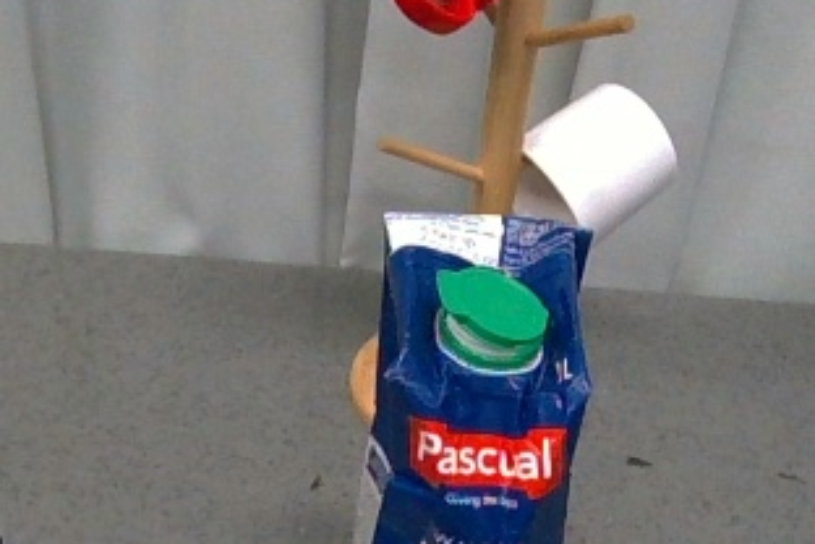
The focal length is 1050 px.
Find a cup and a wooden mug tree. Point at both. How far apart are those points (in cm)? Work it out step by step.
Cup: at (599, 158), depth ≈ 51.0 cm
Wooden mug tree: at (518, 14), depth ≈ 46.6 cm
Offset in the image plane ≈ 7.3 cm
Depth offset = 51.0 - 46.6 = 4.4 cm
Total distance = √(offset in the image plane² + depth offset²) = √(7.3² + 4.4²) = 8.5 cm
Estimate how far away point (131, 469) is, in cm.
52.9
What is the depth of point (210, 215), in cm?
70.0
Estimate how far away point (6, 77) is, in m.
0.66
